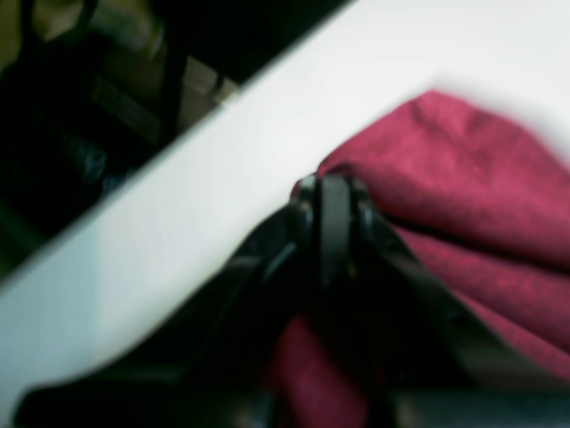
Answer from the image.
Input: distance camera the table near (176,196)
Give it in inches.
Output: Roughly 7.1 in.
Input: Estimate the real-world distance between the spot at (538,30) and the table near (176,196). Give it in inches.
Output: Roughly 11.2 in.
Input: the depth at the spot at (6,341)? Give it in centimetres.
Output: Roughly 15.5 cm.
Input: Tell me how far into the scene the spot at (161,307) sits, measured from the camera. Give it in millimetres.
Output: Roughly 155 mm.
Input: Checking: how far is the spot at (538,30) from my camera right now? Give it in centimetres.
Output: Roughly 22.1 cm.
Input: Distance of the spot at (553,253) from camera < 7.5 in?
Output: Yes.
